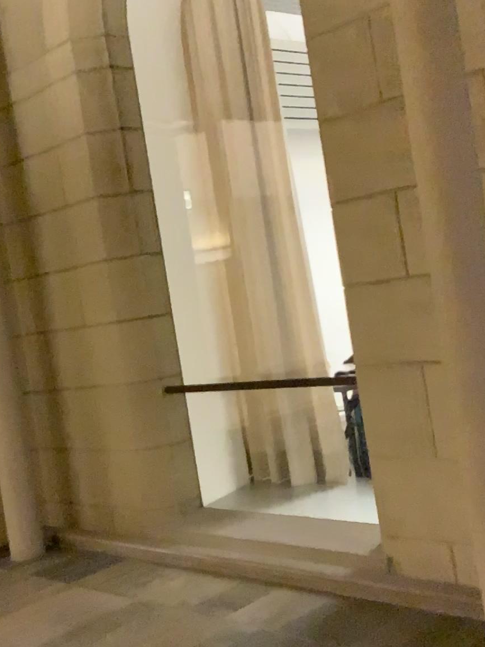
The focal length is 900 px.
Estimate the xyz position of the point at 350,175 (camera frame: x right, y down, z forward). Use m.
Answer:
(0.50, -0.68, 4.13)

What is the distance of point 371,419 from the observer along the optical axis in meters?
4.24

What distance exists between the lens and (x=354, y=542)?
453cm

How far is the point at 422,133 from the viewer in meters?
3.15

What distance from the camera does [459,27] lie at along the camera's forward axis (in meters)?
3.23

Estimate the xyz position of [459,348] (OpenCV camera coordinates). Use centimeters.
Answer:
(74, 8, 306)

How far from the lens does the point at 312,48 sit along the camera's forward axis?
4.17 meters

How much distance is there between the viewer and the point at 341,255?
424 centimetres

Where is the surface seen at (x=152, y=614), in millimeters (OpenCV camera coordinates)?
(-416, 1343, 4168)

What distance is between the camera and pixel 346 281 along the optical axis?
14.0 ft

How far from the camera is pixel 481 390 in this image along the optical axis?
3.11m

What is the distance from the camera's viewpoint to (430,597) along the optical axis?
3.78 metres
